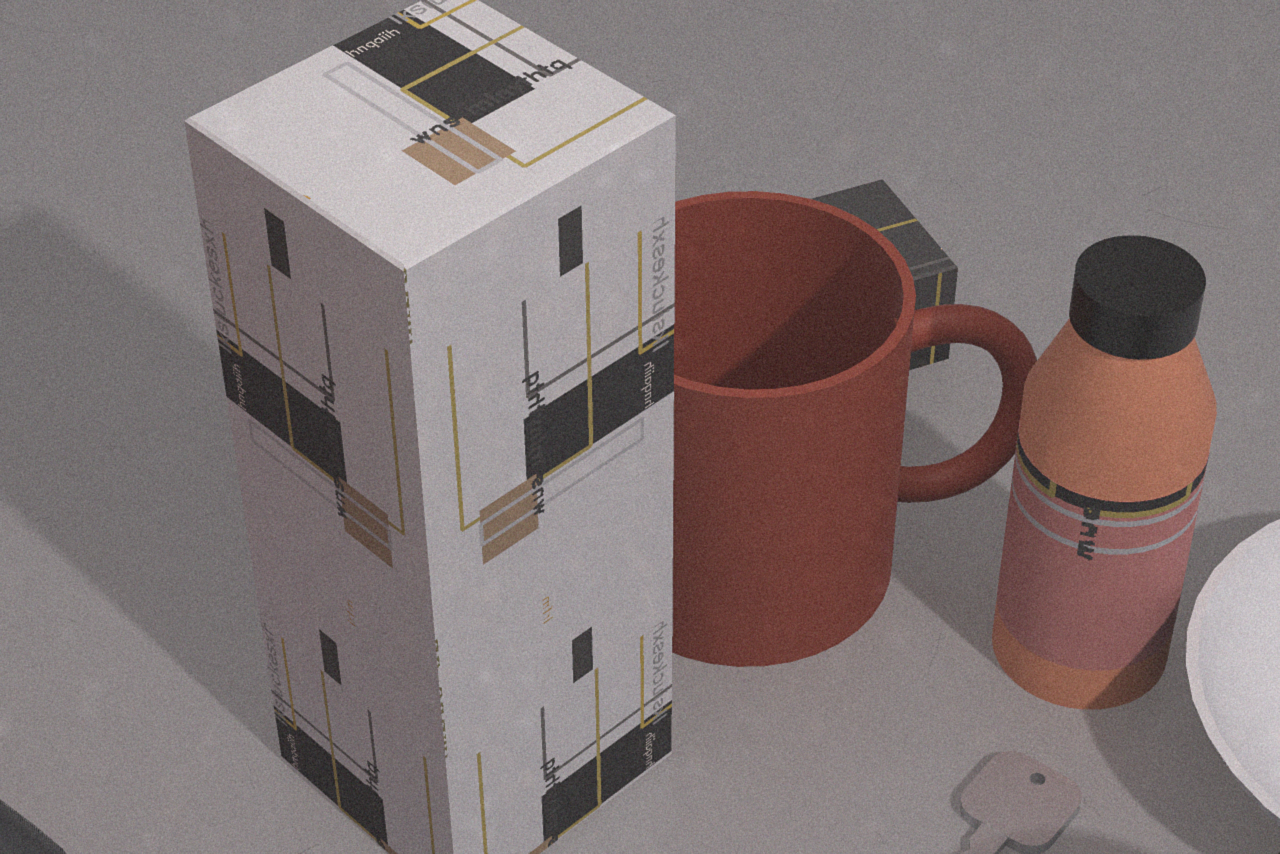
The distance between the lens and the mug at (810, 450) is 61.2 centimeters.
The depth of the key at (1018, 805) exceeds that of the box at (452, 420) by 11.8 centimeters.
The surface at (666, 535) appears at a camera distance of 58.3 centimeters.
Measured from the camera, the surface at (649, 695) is 61.5 centimeters away.
